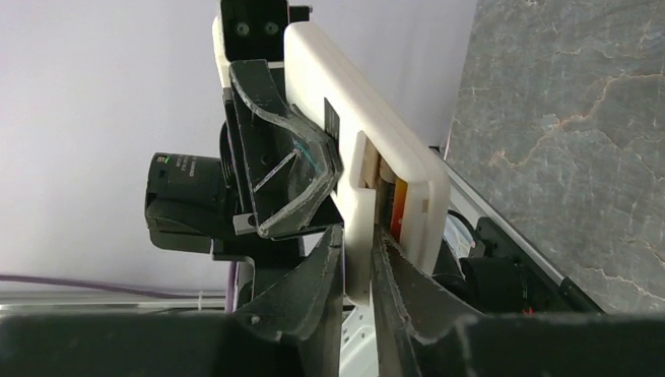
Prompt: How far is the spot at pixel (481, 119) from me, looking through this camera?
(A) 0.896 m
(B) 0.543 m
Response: (B) 0.543 m

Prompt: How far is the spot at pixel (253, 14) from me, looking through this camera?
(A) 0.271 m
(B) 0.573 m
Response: (A) 0.271 m

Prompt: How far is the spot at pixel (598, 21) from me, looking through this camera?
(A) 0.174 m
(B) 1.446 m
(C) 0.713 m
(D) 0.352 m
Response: (D) 0.352 m

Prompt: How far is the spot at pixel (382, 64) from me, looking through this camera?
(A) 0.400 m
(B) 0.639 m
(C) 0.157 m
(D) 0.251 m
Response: (B) 0.639 m

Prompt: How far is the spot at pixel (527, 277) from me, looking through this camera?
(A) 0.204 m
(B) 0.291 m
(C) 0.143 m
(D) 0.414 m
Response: (D) 0.414 m

